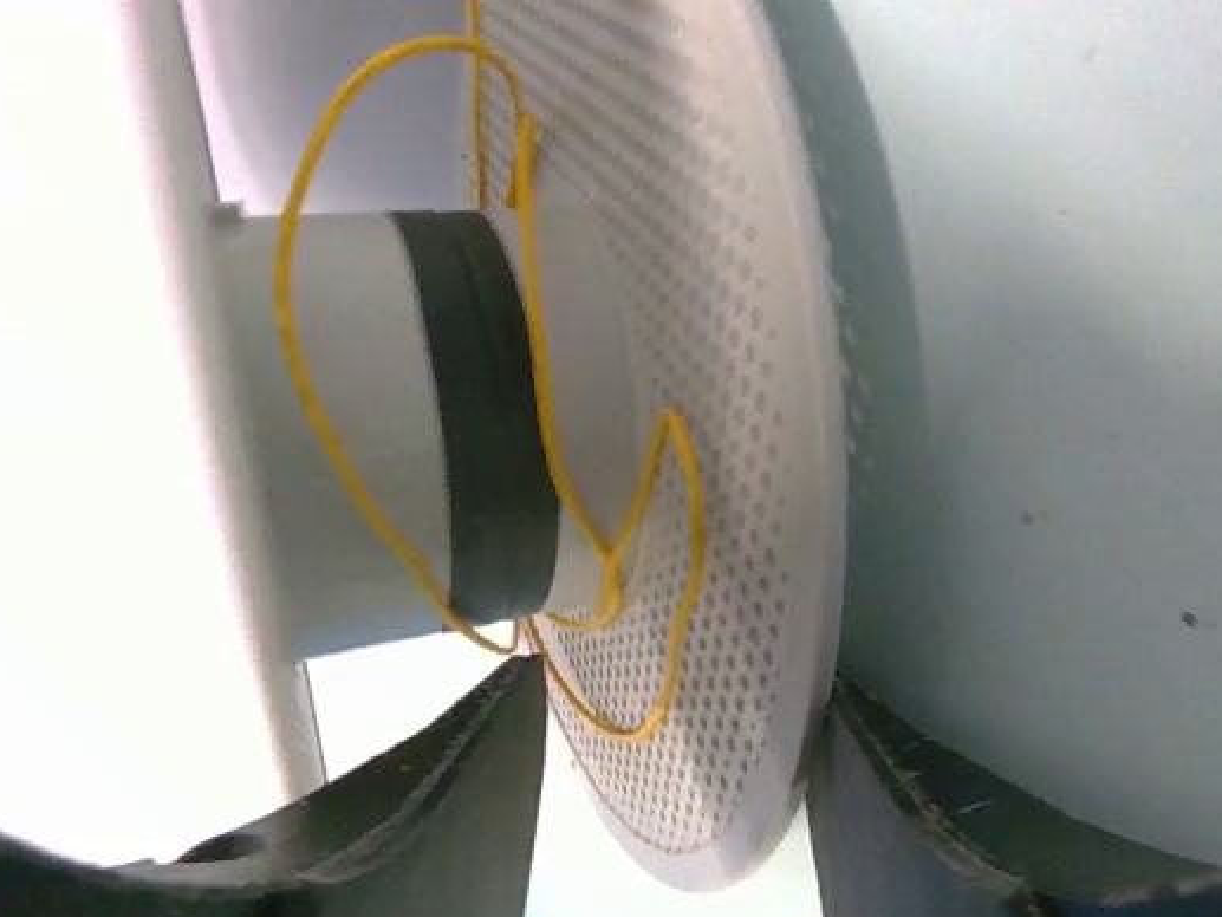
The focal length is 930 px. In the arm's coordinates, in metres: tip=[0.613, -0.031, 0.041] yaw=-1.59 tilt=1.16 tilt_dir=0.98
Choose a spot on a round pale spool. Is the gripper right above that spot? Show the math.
Round pale spool: pixel (365, 426)
Where the gripper would land: (691, 672)
Offset right in the picture ≈ -0.018 m
Offset up in the picture ≈ 0.042 m
Picture right, in the arm's axes = (cos(yaw), sin(yaw)) = (cos(-1.59), sin(-1.59)) = (-0.019, -1.000)
Picture up, in the arm's axes = (-sin(yaw), cos(yaw)) = (1.000, -0.019)
Move = offset right × picture right + offset up × picture up = -0.018 × (-0.019, -1.000) + 0.042 × (1.000, -0.019) = (0.042, 0.017) m
Target = tip + move = (0.613, -0.031) + (0.042, 0.017) = (0.655, -0.014) m
Length of the move = √(0.042² + 0.017²) = 0.045 m
Lined up (within 0.02 m)? 0.045 ≥ 0.02, so no
